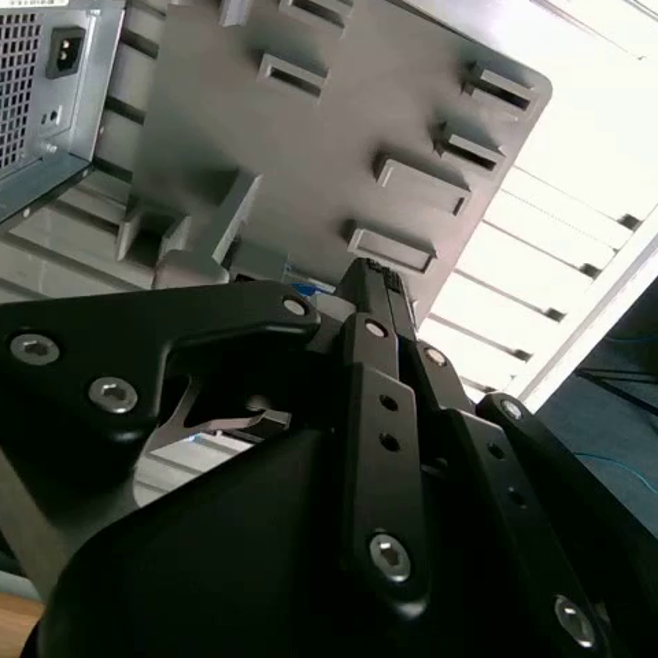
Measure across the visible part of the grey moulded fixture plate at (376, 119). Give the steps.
Real size ≈ 21.6 cm
Edges: (156, 65), (495, 191)
Apparent size = sqrt((495 - 156)^2 + (191 - 65)^2) = 362 px
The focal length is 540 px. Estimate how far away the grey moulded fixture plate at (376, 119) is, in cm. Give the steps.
Distance from the camera = focal length * real size / apparent size = 540 * 21.6 / 362 = 32.2 cm
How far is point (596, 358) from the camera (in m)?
1.340
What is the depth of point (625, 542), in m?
0.089
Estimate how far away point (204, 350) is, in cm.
9.7
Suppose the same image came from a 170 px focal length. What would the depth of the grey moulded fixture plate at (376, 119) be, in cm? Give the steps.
Distance from the camera = focal length * real size / apparent size = 170 * 21.6 / 362 = 10.1 cm
